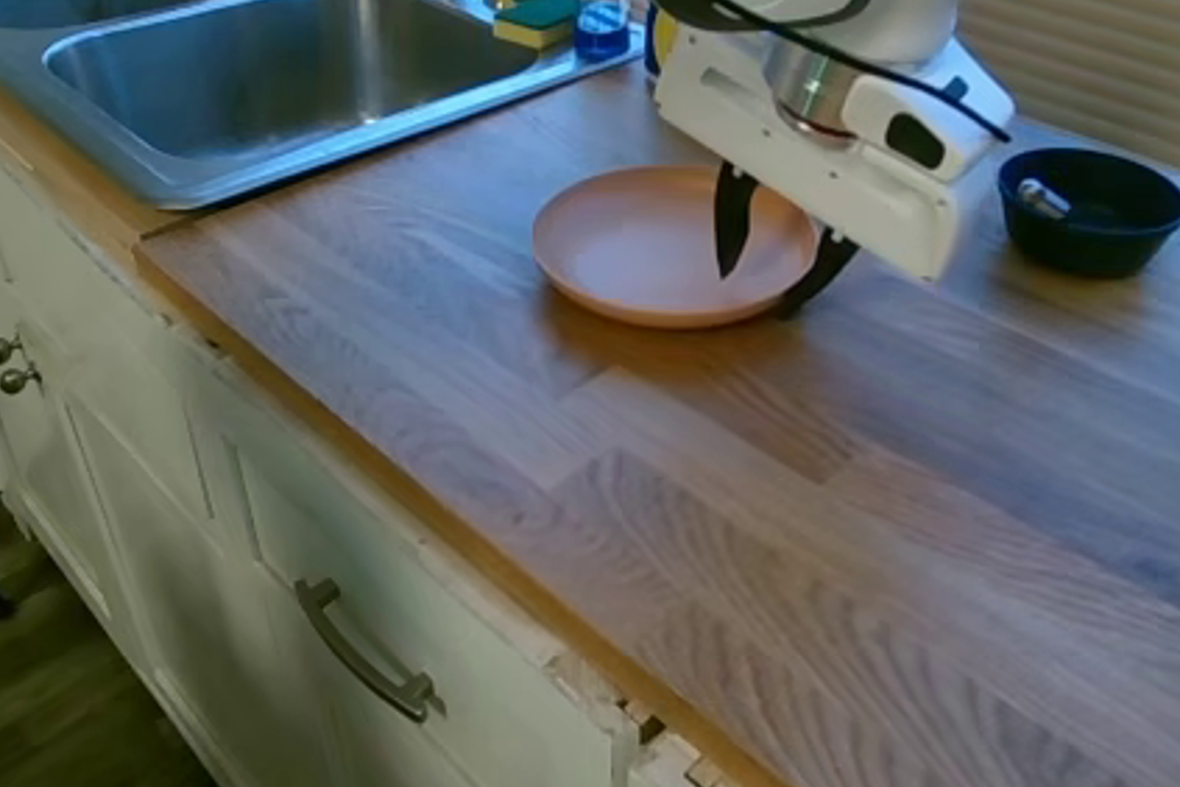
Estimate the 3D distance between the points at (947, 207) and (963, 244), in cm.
2.5
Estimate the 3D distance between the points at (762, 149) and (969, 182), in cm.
11.9
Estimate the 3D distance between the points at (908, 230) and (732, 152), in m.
0.111
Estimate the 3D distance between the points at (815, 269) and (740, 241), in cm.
6.1
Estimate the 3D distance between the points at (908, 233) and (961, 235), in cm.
3.2
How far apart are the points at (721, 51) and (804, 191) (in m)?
0.090
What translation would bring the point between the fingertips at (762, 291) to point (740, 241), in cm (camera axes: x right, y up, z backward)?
-1.6, 3.2, 1.2
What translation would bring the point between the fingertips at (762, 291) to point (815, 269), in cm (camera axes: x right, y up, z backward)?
2.4, 1.5, 5.6
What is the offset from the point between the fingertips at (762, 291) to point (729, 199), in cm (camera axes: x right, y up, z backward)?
-2.5, 5.7, 3.9
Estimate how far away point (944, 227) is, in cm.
55.5
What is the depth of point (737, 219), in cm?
66.4
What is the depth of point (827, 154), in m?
0.589
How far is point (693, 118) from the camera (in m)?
0.635
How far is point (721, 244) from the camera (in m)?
0.685
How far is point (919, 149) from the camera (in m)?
0.529
